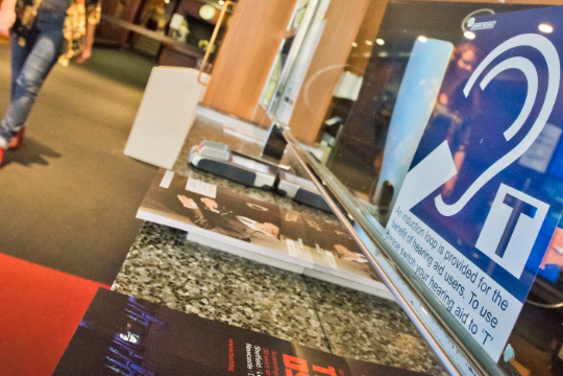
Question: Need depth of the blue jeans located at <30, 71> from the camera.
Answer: 3436 millimeters.

